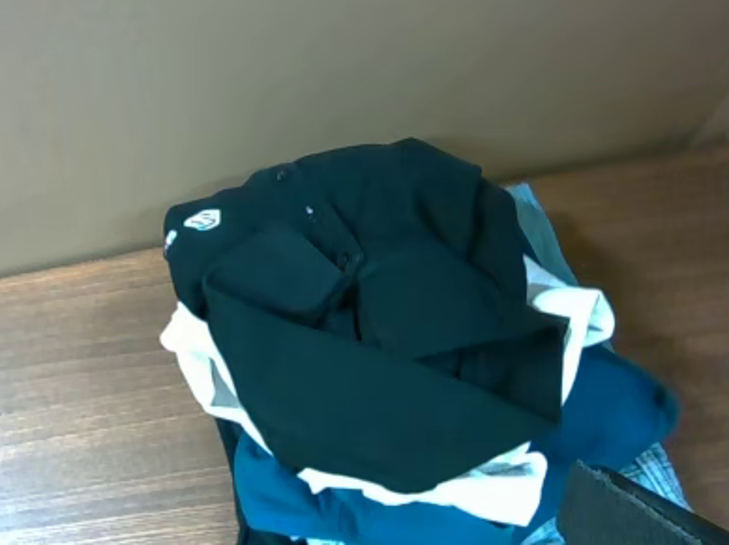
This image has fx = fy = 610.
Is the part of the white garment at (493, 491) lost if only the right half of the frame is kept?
no
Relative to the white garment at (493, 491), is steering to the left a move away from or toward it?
away from
